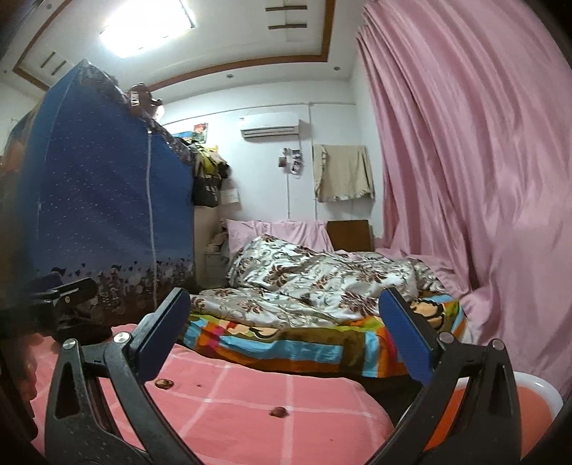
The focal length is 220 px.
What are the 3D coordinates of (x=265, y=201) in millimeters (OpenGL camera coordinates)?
(-210, 332, -2796)

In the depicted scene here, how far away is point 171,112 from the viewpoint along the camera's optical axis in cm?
310.7

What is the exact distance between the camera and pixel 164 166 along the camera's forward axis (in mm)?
1488

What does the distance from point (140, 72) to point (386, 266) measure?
4.15 meters

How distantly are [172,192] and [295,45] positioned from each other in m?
2.57

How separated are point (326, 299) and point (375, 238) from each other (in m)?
1.93

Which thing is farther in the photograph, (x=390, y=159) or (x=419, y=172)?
(x=390, y=159)

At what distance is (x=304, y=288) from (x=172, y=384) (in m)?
0.88

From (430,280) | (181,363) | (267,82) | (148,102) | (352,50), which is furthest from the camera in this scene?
(267,82)

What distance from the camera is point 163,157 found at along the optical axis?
1.47 meters

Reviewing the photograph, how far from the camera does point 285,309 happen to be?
879 mm

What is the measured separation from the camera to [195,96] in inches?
121.70

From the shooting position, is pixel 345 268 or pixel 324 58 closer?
pixel 345 268

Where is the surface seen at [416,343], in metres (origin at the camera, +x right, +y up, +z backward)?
(0.059, -0.050, -0.073)

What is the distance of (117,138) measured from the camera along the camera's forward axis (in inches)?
36.47

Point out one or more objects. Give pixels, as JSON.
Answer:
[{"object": "white-rimmed bin", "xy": [536, 385]}]

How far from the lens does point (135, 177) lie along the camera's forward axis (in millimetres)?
1118

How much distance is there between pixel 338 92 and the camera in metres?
2.87
